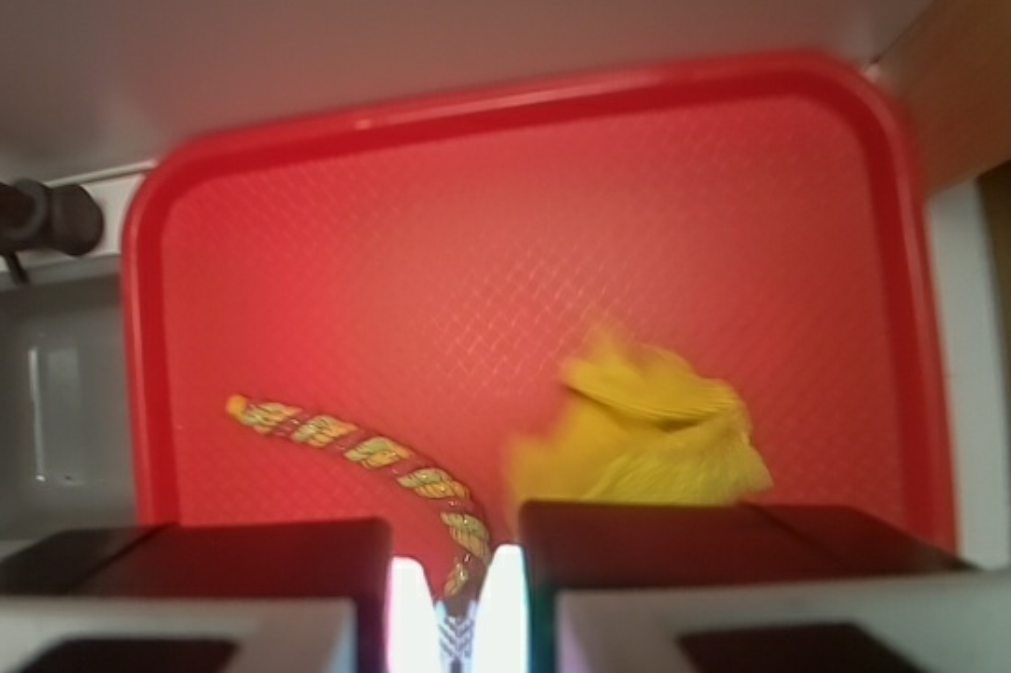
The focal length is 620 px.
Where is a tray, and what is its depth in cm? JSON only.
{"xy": [424, 256], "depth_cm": 31.6}
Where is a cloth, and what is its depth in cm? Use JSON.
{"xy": [648, 435], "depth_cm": 29.0}
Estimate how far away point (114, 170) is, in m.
0.359
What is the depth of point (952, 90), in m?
0.228
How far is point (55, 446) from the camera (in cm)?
36.2
